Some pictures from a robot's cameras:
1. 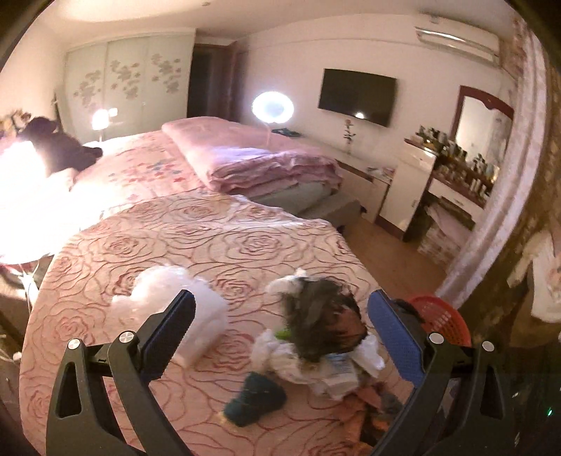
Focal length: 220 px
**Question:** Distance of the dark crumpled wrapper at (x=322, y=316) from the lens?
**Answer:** 16.7 cm.

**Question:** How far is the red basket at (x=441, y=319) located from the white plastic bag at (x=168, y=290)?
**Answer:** 56.0 cm.

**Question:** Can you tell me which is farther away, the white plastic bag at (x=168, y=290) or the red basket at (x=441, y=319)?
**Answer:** The red basket.

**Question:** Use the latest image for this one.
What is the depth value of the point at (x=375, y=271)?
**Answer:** 128.3 cm.

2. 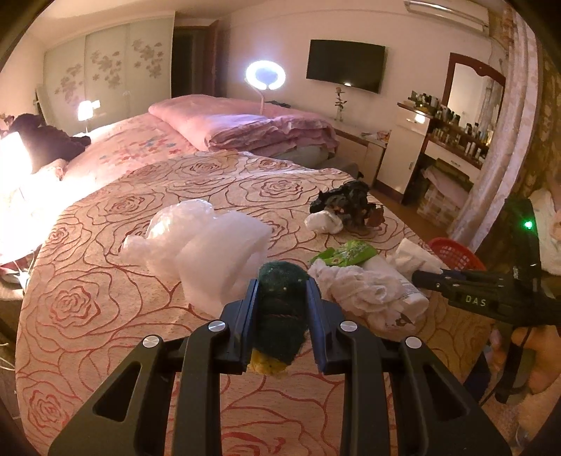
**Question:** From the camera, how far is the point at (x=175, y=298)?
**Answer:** 18.4 cm.

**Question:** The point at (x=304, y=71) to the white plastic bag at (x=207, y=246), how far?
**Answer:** 278.3 cm.

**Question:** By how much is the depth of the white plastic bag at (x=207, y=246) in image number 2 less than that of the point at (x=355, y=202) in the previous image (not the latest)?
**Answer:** 123.4 cm.

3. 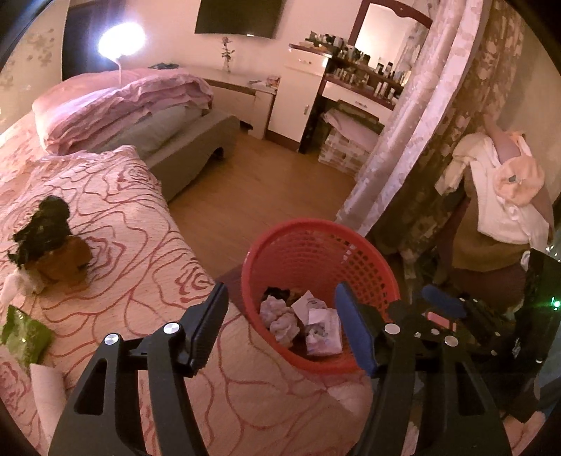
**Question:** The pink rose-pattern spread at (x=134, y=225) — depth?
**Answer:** 17.4 cm.

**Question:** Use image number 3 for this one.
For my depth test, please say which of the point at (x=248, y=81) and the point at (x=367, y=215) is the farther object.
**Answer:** The point at (x=248, y=81).

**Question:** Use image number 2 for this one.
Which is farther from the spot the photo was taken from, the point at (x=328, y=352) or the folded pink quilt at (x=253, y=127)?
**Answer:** The folded pink quilt at (x=253, y=127).

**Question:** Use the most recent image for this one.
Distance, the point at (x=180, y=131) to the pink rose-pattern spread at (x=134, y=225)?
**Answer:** 94.4 cm.

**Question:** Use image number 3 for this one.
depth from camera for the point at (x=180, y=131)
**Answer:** 90.0 cm.

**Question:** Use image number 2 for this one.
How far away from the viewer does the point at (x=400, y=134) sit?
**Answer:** 134.7 cm.

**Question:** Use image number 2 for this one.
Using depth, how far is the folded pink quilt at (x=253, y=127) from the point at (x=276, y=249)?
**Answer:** 77.2 cm.

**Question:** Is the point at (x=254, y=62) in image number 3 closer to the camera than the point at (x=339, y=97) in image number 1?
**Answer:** Yes.

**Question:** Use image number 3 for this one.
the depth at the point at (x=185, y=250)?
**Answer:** 17.7 cm.

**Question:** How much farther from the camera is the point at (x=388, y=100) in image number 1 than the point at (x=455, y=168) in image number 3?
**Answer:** 106.1 cm.

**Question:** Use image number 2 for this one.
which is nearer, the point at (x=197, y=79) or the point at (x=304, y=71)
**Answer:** The point at (x=304, y=71).

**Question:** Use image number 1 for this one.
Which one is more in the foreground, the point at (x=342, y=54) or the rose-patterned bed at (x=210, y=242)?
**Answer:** The rose-patterned bed at (x=210, y=242).

